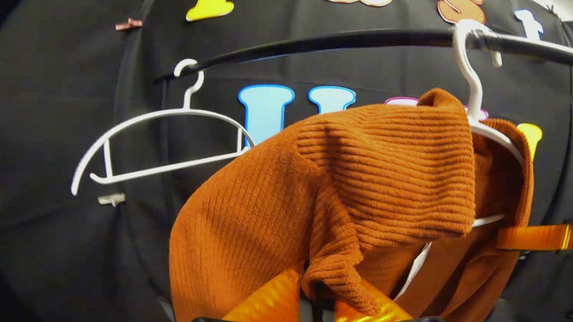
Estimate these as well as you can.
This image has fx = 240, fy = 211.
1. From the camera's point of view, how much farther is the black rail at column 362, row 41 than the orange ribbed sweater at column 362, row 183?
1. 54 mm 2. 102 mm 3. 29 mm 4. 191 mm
1.
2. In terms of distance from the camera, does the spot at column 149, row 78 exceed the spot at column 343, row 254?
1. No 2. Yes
2.
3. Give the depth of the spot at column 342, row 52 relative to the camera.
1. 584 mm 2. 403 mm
1.
